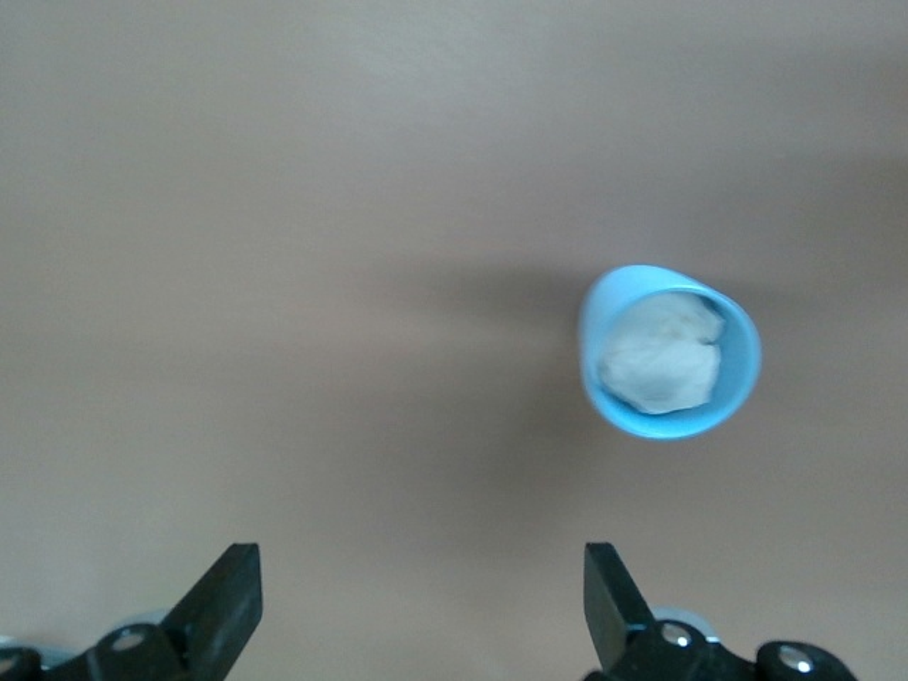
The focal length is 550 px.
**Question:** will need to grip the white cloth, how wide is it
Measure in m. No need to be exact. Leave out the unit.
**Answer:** 0.06

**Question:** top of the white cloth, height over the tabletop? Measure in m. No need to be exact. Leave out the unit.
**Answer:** 0.09

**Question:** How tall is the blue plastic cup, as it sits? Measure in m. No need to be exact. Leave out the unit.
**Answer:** 0.10

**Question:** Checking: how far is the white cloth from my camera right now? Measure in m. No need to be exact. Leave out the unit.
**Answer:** 0.27

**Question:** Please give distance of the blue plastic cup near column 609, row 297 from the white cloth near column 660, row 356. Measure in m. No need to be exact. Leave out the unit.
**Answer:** 0.04

